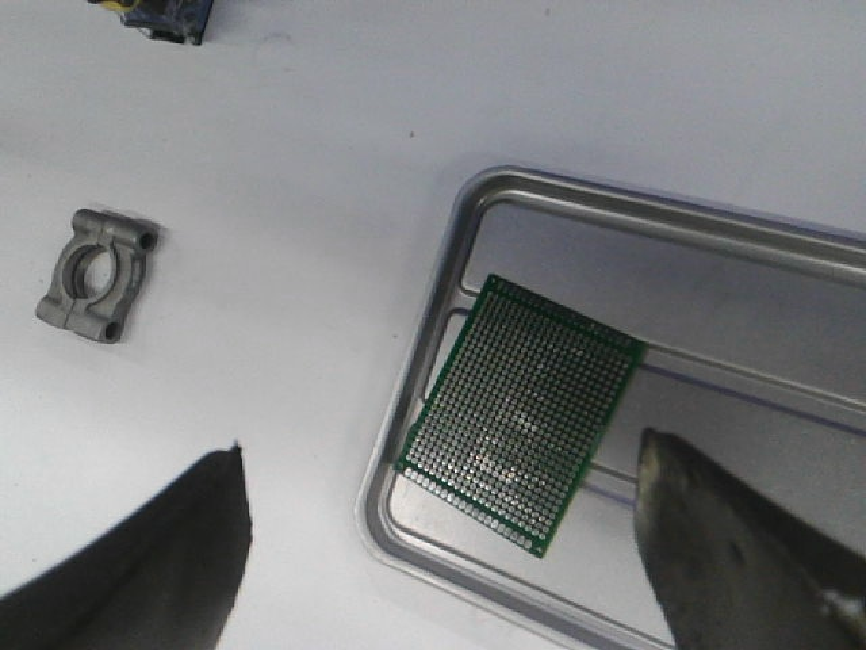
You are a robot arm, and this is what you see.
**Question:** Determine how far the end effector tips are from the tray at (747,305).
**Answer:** 5.3 inches.

